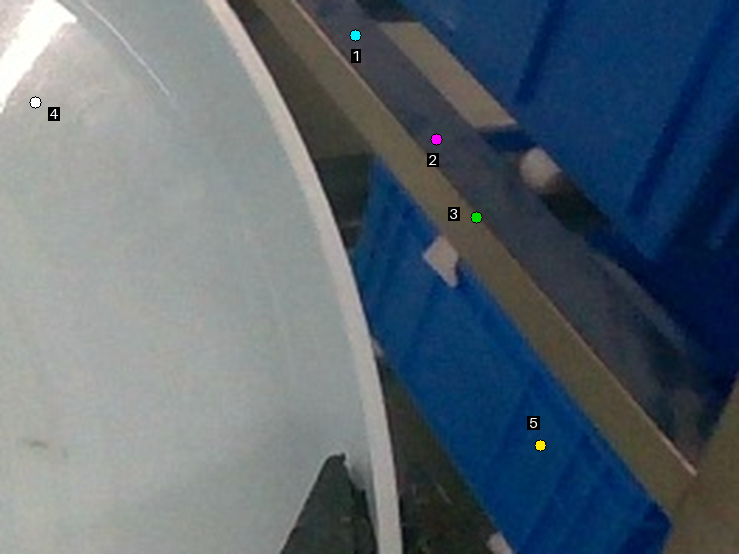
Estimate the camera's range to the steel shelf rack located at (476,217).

594 mm

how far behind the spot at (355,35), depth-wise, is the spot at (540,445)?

170 mm

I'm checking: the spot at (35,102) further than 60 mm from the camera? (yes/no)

yes

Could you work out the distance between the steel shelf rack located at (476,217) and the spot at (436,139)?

65 mm

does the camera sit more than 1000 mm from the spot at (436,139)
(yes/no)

no

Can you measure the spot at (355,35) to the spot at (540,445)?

355 mm

